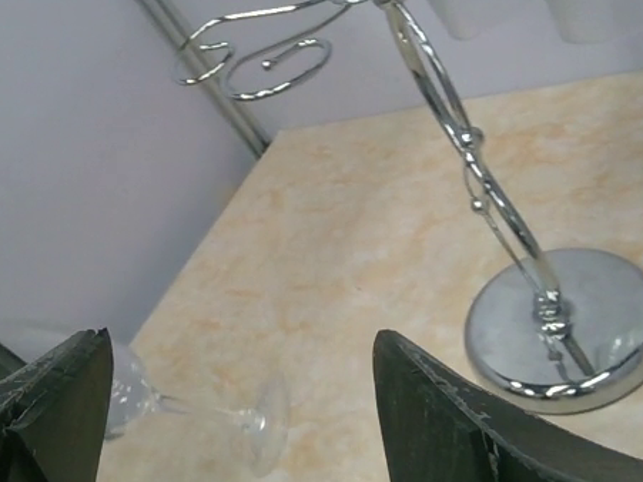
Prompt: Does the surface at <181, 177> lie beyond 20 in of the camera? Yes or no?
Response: yes

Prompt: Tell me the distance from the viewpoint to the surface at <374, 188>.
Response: I'd estimate 0.775 m.

